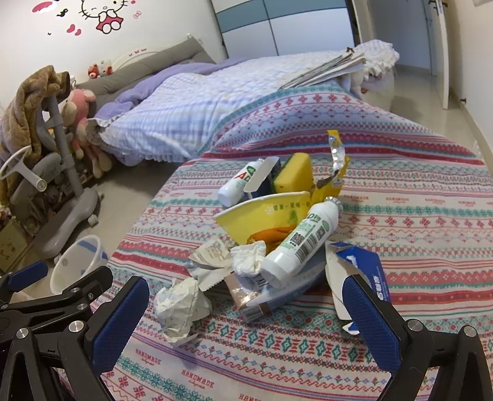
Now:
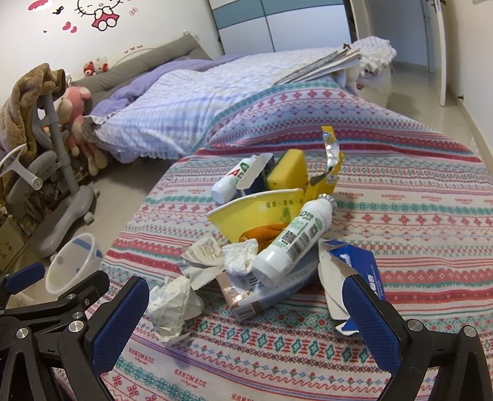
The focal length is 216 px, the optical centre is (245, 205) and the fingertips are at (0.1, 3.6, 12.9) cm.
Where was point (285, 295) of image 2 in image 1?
[292, 296]
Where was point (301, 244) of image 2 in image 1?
[309, 246]
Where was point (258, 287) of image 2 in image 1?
[266, 288]
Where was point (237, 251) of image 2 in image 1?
[245, 253]
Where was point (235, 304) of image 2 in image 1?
[244, 305]
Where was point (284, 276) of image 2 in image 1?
[292, 277]
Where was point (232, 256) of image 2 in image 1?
[240, 257]
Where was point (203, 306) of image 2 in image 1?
[211, 307]
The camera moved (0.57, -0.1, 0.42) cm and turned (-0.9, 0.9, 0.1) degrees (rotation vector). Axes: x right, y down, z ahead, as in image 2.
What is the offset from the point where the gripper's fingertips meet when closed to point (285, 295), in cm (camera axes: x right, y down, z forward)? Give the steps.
Same point in image 1: (292, 296)
Lens distortion: small
Corrected for the turn = (292, 296) rotated by (0.9, -0.9, -0.1) degrees = (288, 292)
Disparity in x = 288 - 285 = 3 px, too small to triangulate
Estimated depth ≈ 21.2 cm
Right of the camera ≈ 4.2 cm
Down from the camera ≈ 9.5 cm
From the fingertips = (right, down, depth) - fingertips = (4.2, 9.5, 21.2) - (0.1, 3.6, 12.9) = (4.1, 5.9, 8.3) cm
Between the fingers? no
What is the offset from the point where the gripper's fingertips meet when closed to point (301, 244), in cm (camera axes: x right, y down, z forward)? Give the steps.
Same point in image 1: (309, 246)
Lens distortion: small
Corrected for the turn = (309, 246) rotated by (0.9, -0.9, -0.1) degrees = (305, 242)
Disparity in x = 305 - 301 = 4 px, too small to triangulate
Estimated depth ≈ 19.3 cm
Right of the camera ≈ 5.2 cm
Down from the camera ≈ 3.6 cm
From the fingertips = (right, down, depth) - fingertips = (5.2, 3.6, 19.3) - (0.1, 3.6, 12.9) = (5.1, 0.0, 6.4) cm
Between the fingers? no
